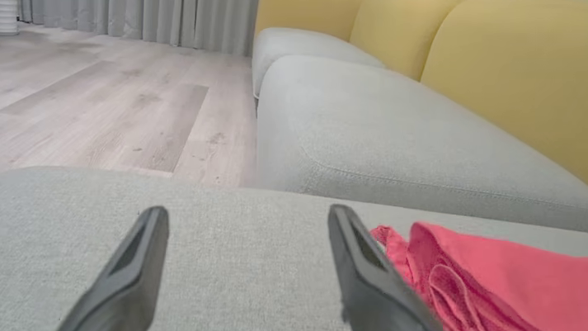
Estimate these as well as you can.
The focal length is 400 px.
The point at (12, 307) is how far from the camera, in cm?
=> 20.8
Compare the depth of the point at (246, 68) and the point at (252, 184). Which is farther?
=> point at (246, 68)
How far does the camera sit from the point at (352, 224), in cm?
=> 10.0
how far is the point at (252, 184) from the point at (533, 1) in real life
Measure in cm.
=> 94.0
